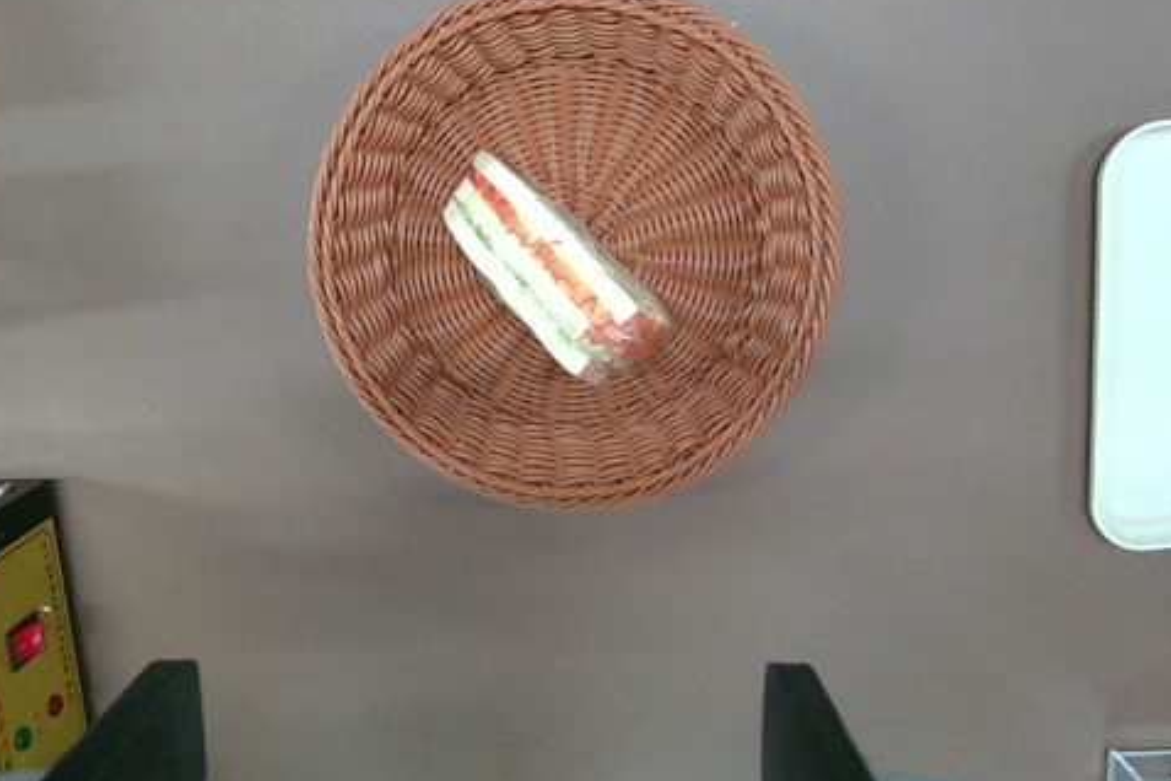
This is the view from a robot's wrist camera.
If the round reddish-brown wicker basket near column 416, row 386 and the pale triangular sandwich were each laid flat in a case, which would need the shorter case, the round reddish-brown wicker basket near column 416, row 386 or the pale triangular sandwich? Return JSON.
Answer:
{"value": "the pale triangular sandwich"}
If a slot were just wide enough for the round reddish-brown wicker basket near column 416, row 386 to pass through, could the pale triangular sandwich pass through it too? Return JSON.
Answer:
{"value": "yes"}
